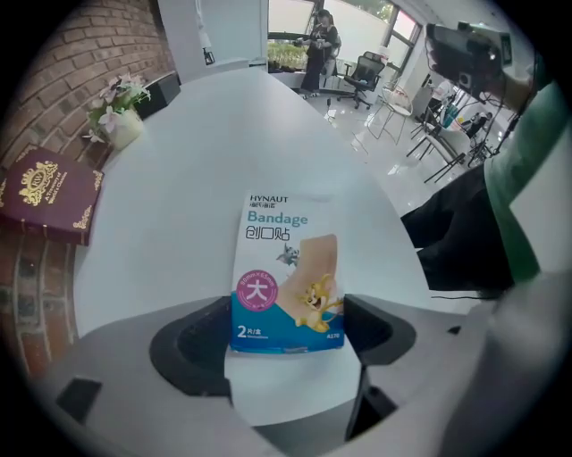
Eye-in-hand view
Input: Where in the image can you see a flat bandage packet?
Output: column 287, row 278
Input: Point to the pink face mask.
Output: This photo doesn't show any pink face mask.
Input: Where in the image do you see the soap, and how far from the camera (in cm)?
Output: I can't find the soap in this picture.
